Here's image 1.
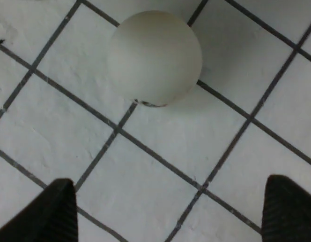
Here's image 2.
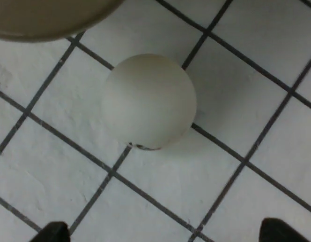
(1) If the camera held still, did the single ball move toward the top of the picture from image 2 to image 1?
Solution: Yes.
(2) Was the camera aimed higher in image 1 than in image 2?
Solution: No.
